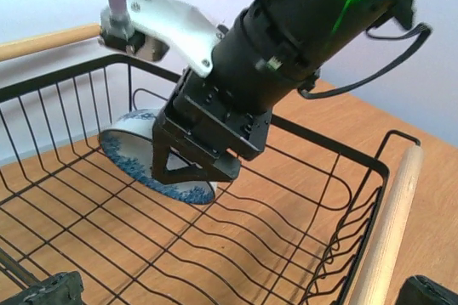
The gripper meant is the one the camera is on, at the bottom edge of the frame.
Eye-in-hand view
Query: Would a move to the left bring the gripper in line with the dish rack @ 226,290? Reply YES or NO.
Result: YES
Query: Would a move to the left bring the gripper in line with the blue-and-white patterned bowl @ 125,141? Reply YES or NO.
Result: YES
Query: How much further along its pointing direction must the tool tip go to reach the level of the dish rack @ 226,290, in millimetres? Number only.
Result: 225
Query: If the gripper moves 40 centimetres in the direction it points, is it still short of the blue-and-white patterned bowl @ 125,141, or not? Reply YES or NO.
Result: NO
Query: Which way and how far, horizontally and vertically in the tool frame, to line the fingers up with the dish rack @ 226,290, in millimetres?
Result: left: 18 and down: 224
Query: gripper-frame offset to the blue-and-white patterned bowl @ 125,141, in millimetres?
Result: left: 105, down: 32 and forward: 212
